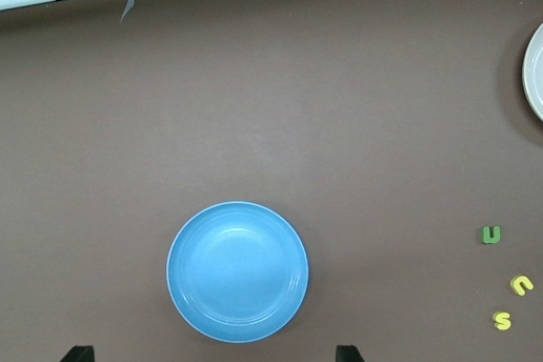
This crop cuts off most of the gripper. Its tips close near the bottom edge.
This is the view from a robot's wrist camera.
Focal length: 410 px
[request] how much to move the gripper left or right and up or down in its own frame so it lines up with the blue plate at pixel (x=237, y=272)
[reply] 0.003m to the right, then 0.076m down
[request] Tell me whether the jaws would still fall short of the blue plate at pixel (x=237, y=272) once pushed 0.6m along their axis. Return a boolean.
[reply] False
